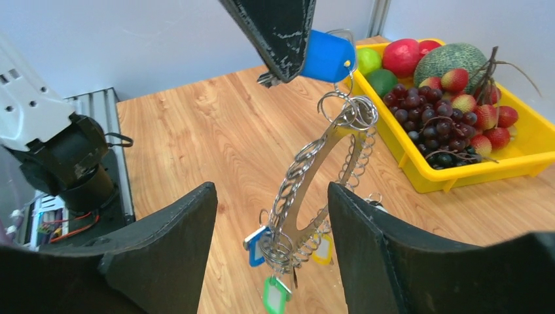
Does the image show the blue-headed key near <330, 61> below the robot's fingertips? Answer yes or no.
no

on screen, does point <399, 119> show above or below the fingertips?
above

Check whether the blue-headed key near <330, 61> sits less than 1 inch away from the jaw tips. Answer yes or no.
no

